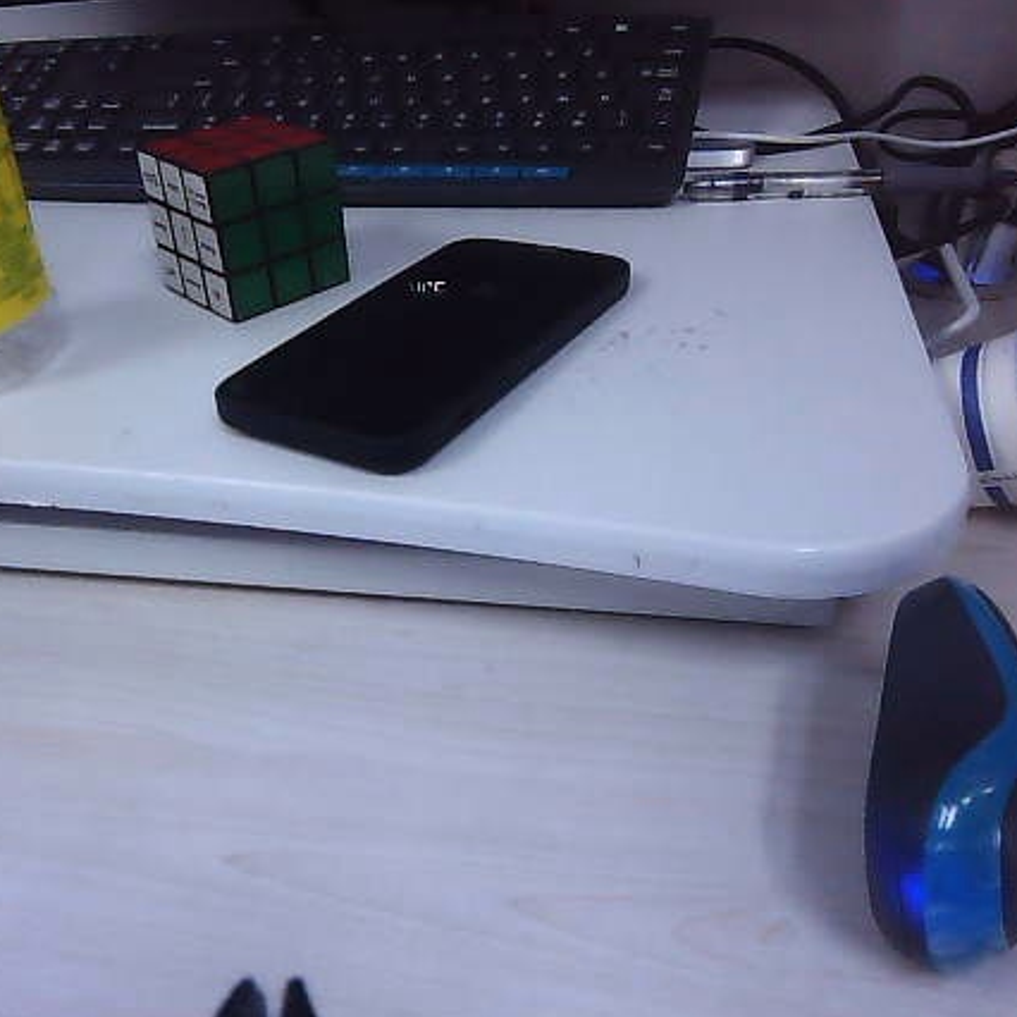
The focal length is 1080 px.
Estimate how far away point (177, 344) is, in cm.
42.2
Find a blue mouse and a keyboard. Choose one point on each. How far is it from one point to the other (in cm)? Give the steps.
Blue mouse: pixel (960, 772), depth ~ 22.4 cm
Keyboard: pixel (366, 91), depth ~ 56.3 cm
Gap in the image plane ~ 31.3 cm
Depth gap = 56.3 - 22.4 = 33.9 cm
Straight-line distance = sqrt(gap in the image plane**2 + depth gap**2) = sqrt(31.3**2 + 33.9**2) = 46.1 cm
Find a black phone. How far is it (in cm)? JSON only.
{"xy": [426, 347], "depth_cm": 37.4}
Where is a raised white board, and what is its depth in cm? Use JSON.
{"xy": [746, 447], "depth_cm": 32.1}
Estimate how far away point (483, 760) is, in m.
0.311
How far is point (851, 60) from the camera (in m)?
0.636
